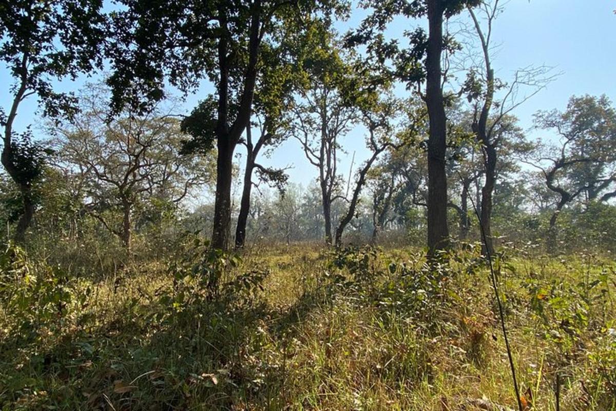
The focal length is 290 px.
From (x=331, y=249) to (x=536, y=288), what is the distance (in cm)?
415

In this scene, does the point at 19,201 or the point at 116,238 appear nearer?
the point at 116,238

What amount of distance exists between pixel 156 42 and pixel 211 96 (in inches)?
170

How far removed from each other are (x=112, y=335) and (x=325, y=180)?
1426cm

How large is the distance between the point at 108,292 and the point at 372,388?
3.29 m

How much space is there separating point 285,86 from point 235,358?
1059cm

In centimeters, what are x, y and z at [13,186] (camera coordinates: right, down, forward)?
(-1470, -96, 1433)

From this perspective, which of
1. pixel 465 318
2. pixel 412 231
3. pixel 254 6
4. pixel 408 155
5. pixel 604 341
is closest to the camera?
pixel 604 341

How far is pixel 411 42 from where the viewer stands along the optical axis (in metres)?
6.86

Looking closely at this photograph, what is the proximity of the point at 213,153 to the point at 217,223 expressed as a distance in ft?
48.2

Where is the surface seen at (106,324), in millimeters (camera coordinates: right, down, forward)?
(-2083, 1229, 2973)

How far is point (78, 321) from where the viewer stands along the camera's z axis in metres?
2.76

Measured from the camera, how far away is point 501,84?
33.3 ft

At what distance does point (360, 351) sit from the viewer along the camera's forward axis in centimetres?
239

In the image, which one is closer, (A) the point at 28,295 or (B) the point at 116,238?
(A) the point at 28,295

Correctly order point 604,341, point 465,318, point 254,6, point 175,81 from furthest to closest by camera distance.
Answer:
point 175,81 → point 254,6 → point 465,318 → point 604,341

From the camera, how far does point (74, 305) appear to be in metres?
3.08

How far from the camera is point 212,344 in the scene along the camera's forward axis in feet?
8.13

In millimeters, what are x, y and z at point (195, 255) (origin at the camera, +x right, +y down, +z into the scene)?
(-1208, 539, 3098)

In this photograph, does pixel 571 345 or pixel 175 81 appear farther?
pixel 175 81

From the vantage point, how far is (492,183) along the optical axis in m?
10.3

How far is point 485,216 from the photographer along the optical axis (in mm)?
9961

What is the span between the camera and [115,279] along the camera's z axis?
11.8 feet
